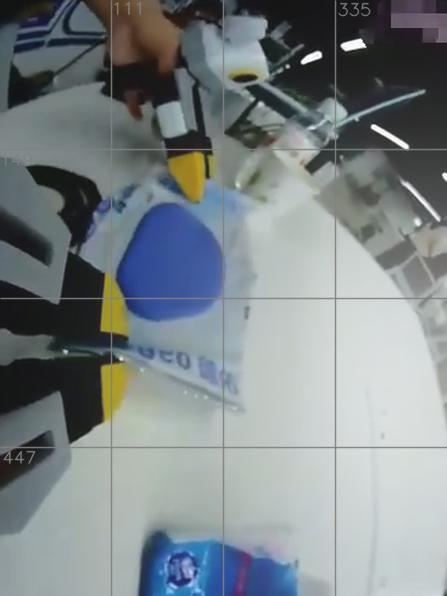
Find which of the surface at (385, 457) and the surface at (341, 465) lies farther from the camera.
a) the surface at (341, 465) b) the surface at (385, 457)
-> b)
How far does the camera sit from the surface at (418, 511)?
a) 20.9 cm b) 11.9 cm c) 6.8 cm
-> a)
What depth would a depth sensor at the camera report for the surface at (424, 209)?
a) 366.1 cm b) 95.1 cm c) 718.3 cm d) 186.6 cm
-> a)
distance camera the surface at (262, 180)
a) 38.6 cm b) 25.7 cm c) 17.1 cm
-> b)
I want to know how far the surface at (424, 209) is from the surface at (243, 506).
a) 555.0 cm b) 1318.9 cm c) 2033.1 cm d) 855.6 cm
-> a)
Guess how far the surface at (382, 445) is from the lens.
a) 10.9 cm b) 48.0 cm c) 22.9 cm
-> c)
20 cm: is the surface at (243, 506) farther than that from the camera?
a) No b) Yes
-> a)
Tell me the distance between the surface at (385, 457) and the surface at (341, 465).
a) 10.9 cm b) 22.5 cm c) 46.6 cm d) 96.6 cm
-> a)
